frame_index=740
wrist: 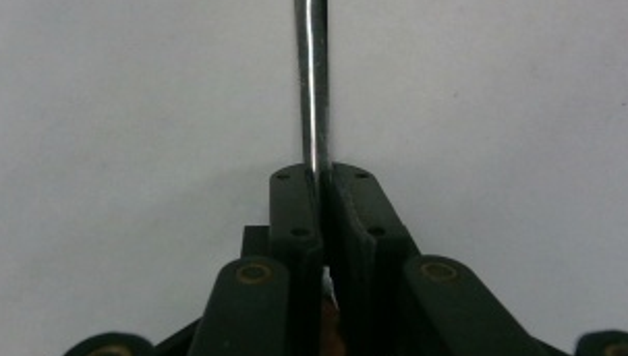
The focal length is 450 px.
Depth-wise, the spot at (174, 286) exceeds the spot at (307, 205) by 2.6 centimeters.
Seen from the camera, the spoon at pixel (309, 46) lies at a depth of 11.1 centimeters.
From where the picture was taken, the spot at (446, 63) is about 11.4 centimeters away.
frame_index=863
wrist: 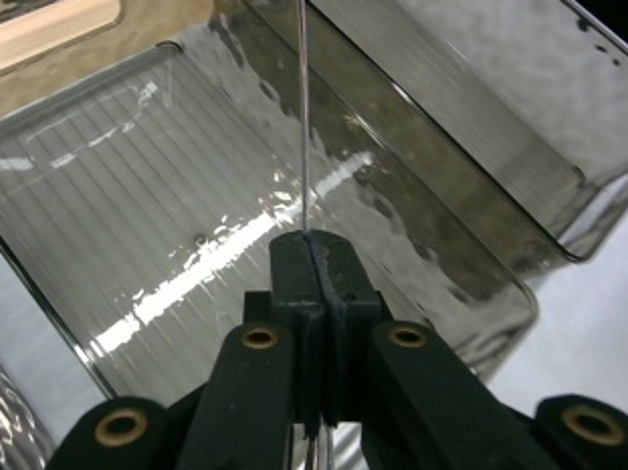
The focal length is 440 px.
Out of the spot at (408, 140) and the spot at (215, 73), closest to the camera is the spot at (408, 140).
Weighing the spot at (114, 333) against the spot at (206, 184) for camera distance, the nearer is the spot at (114, 333).
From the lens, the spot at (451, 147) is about 21.4 centimeters away.
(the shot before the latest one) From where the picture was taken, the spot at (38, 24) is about 10.5 centimeters away.
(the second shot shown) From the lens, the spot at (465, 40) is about 34.3 centimeters away.
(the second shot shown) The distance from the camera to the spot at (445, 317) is 26.4 centimeters.
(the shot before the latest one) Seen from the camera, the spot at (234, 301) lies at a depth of 6.1 centimeters.
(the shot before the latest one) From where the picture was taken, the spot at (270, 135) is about 11.1 centimeters away.
